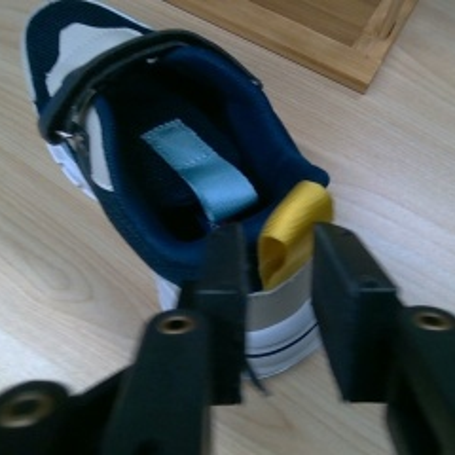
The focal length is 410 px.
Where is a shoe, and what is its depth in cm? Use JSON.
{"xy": [169, 145], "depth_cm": 17.4}
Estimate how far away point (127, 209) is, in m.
0.139
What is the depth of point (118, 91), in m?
0.179
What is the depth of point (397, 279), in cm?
21.4
